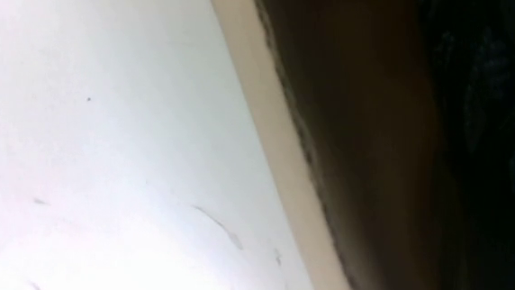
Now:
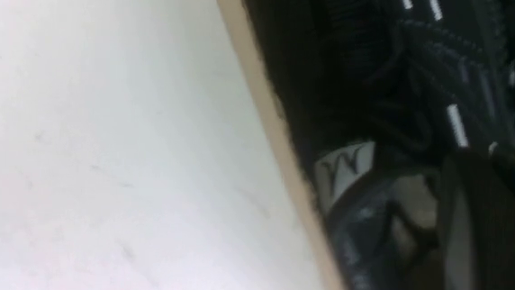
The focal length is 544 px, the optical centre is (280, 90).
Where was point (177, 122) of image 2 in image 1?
[108, 112]
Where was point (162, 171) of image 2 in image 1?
[84, 181]
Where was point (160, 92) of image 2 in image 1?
[83, 67]
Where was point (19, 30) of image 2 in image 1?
out of view
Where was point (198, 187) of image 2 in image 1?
[136, 205]
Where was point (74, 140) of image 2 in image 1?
out of view
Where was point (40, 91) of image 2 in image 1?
out of view
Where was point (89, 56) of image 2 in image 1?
out of view
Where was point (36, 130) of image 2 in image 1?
out of view
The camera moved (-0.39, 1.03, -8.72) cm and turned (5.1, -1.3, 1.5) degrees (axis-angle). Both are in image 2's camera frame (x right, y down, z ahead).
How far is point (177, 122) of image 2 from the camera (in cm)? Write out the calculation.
Match in image 1: (108, 112)
Lens distortion: small
With the camera's turn undone = (108, 112) rotated by (-5.1, 1.3, -1.5) degrees = (121, 165)
Shift in x = 121 - 177 = -56 px
Pixels from centre = 121 - 280 = -159 px
Depth = (focal length × move right - pixels from centre × move ahead) / shift = (544 × (-0.39) - (-159) × (-8.72)) / (-56) = (-212.16 - 1386.48) / (-56) = -1598.64 / (-56) = 28.5 cm
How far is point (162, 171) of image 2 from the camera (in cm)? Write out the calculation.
Match in image 1: (84, 181)
Lens distortion: small
With the camera's turn undone = (84, 181) rotated by (-5.1, 1.3, -1.5) degrees = (97, 236)
Shift in x = 97 - 162 = -65 px
Pixels from centre = 97 - 280 = -183 px
Depth = (focal length × move right - pixels from centre × move ahead) / shift = (544 × (-0.39) - (-183) × (-8.72)) / (-65) = (-212.16 - 1595.76) / (-65) = -1807.92 / (-65) = 27.8 cm
